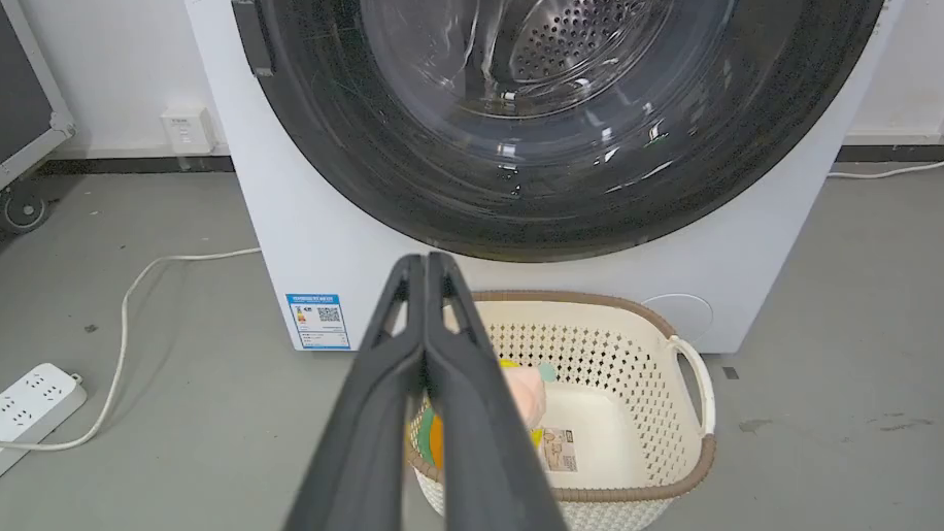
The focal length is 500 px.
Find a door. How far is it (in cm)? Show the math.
Pixel: (298, 106)
Endpoints: (254, 71), (851, 71)
Span in pixels = 851 - 254 = 597 px
True span ~ 48.2 cm
Distance from the camera = focal length * true span / span in pixels = 500 * 48.2 / 597 = 40.4 cm
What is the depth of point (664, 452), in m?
0.52
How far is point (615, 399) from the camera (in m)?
0.64
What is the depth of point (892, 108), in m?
0.99
